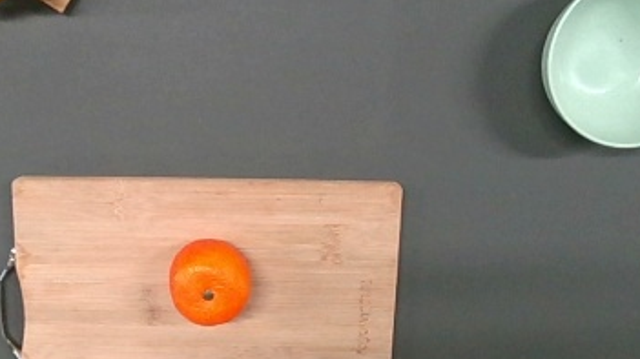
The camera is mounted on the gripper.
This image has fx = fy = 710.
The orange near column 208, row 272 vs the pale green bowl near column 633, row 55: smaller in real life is the orange.
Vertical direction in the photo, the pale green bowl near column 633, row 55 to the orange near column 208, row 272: down.
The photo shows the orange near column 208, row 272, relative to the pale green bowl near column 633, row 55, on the left.
